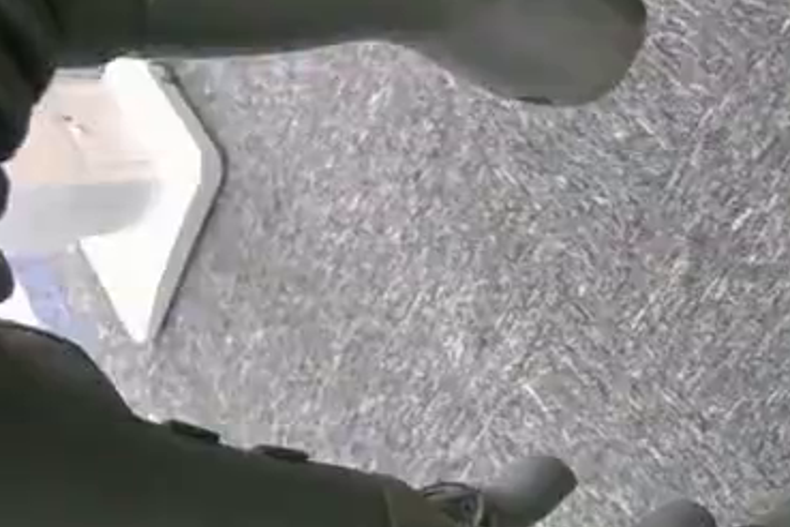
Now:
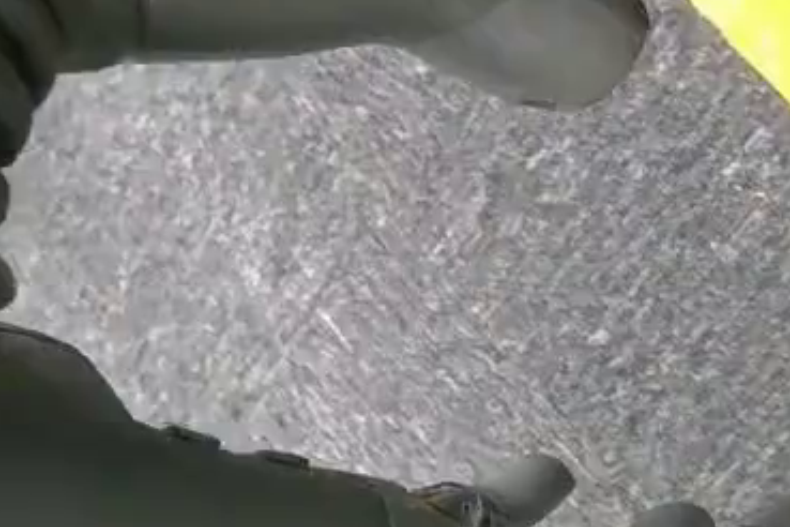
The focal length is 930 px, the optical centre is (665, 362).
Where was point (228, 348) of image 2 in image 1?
[432, 418]
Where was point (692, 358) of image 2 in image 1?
out of view
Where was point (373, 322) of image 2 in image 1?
[575, 392]
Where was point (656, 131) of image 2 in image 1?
out of view
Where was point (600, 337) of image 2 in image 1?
out of view
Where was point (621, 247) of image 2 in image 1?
out of view
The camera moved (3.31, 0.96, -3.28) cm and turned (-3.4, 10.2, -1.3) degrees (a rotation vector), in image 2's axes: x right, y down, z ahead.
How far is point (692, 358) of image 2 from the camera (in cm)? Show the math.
Same point in image 1: out of view, so can't triangulate
Depth ≈ 62.7 cm
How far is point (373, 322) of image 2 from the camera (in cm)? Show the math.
Same point in image 1: (575, 392)
Lens distortion: small
Corrected for the turn = (575, 392) rotated by (3.4, -10.2, 1.3) degrees = (403, 333)
Disparity in x = 403 - 373 = 30 px
Pixels from centre = 403 - 665 = -262 px
Depth = (focal length · move right - pixels from centre · move ahead) / disparity = (930 · 3.31 - (-262) · (-3.28)) / 30 = (3078.3 - 859.36) / 30 = 2218.94 / 30 = 74.0 cm
